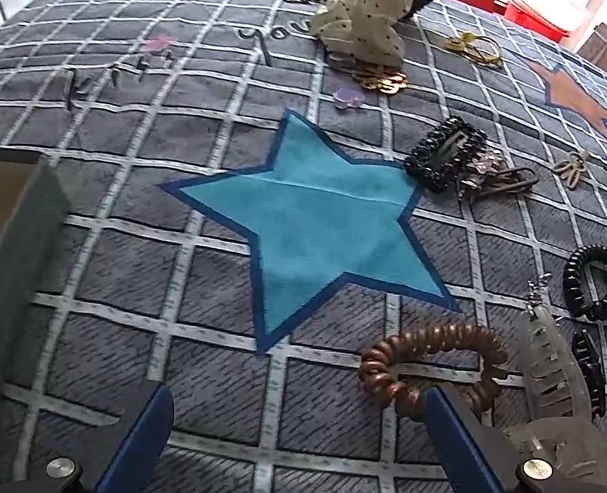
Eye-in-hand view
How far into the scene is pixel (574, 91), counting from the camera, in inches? Pixel (574, 91) sits 13.5 inches from the camera.
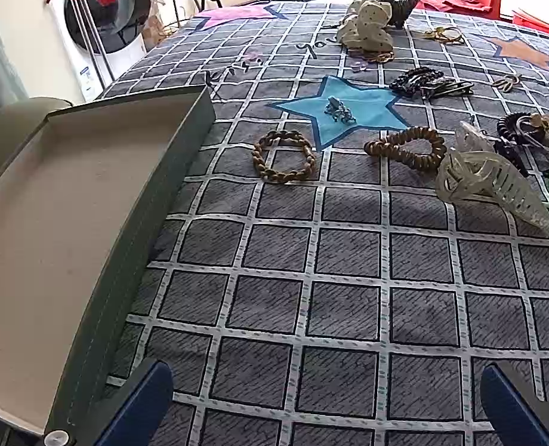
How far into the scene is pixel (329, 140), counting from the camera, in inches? Pixel (329, 140) sits 11.4 inches from the camera.
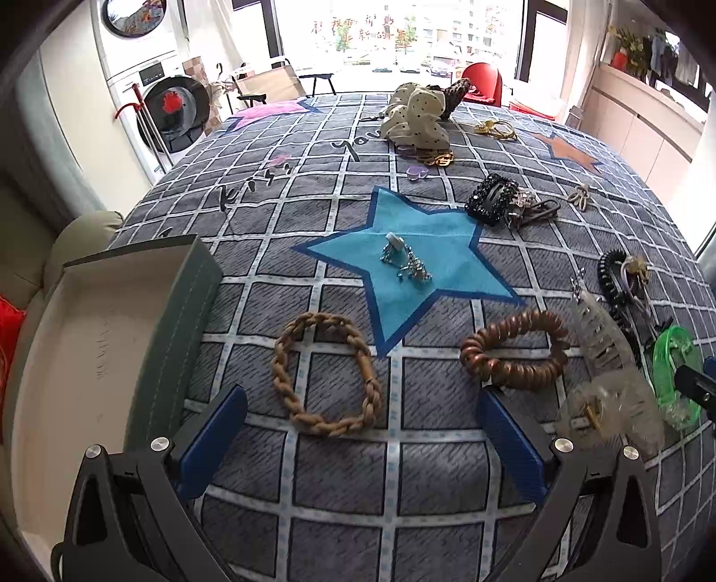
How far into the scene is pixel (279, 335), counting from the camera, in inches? Pixel (279, 335) sits 5.3 inches from the camera.
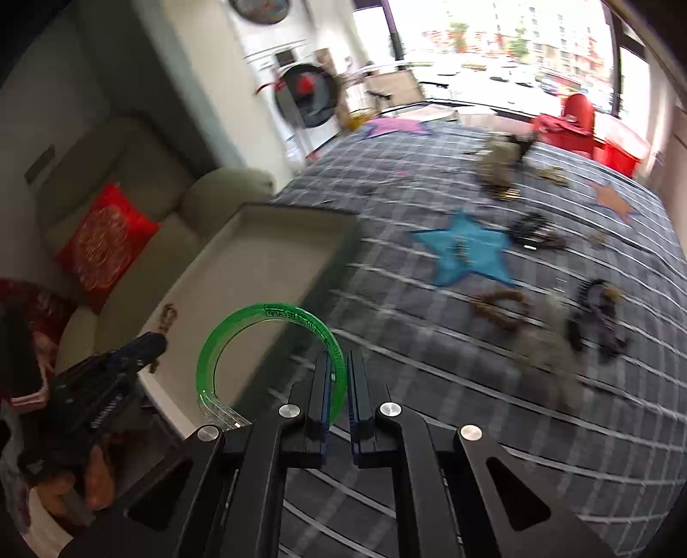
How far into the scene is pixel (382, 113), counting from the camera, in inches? Pixel (382, 113) sits 52.3 inches from the camera.
